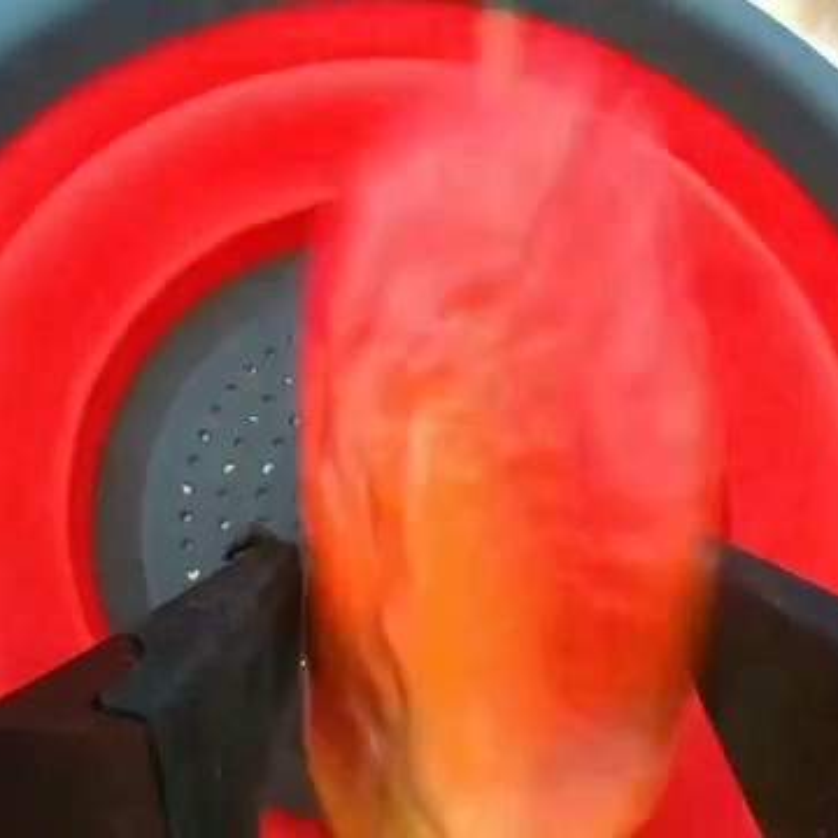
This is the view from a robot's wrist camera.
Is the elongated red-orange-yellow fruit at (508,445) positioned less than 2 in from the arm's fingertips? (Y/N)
Y
